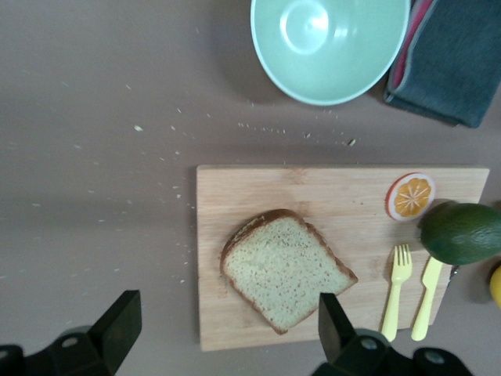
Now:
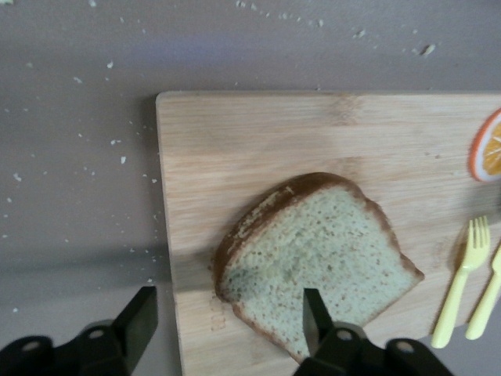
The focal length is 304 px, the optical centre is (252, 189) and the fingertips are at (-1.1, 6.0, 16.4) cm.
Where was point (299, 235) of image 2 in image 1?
[268, 243]
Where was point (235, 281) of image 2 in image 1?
[231, 265]
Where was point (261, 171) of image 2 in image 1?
[248, 206]
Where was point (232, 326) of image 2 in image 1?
[230, 296]
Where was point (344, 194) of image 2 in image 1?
[293, 222]
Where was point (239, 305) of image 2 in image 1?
[233, 279]
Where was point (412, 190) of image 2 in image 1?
[347, 223]
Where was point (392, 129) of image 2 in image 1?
[327, 187]
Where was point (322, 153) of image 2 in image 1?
[284, 199]
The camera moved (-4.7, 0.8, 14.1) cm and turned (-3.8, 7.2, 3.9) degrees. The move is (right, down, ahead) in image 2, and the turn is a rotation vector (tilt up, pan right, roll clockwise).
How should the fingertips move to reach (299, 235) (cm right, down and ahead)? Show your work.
Same point in image 1: (268, 243)
Lens distortion: small
Corrected for the turn = (268, 243) rotated by (3.8, -7.2, -3.9) degrees = (233, 223)
Shift in x = 233 - 299 = -66 px
Pixels from centre = 233 - 252 = -19 px
Depth = (focal length × move right - pixels from centre × move ahead) / shift = (304 × (-4.7) - (-19) × 14.1) / (-66) = (-1428.8 - (-267.9)) / (-66) = -1160.9 / (-66) = 17.6 cm
Right of the camera = (x - centre x) × depth / focal length = (299 - 252) × 17.6 / 304 = 2.7 cm
Down from the camera = (y - centre y) × depth / focal length = (235 - 189) × 17.6 / 304 = 2.7 cm
Offset = (right, down, depth) - fingertips = (2.7, 2.7, 17.6) - (-1.1, 6.0, 16.4) = (3.8, -3.3, 1.2) cm
If I closed now, would that point be between the fingertips? no
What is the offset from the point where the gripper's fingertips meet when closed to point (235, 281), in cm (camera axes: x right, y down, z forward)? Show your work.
Same point in image 1: (231, 265)
Lens distortion: small
Corrected for the turn = (231, 265) rotated by (3.8, -7.2, -3.9) degrees = (197, 247)
Shift in x = 197 - 235 = -38 px
Pixels from centre = 197 - 252 = -55 px
Depth = (focal length × move right - pixels from centre × move ahead) / shift = (304 × (-4.7) - (-55) × 14.1) / (-38) = (-1428.8 - (-775.5)) / (-38) = -653.3 / (-38) = 17.2 cm
Right of the camera = (x - centre x) × depth / focal length = (235 - 252) × 17.2 / 304 = -1.0 cm
Down from the camera = (y - centre y) × depth / focal length = (281 - 189) × 17.2 / 304 = 5.2 cm
Offset = (right, down, depth) - fingertips = (-1.0, 5.2, 17.2) - (-1.1, 6.0, 16.4) = (0.1, -0.8, 0.8) cm
If I closed now, would that point be between the fingertips? maybe
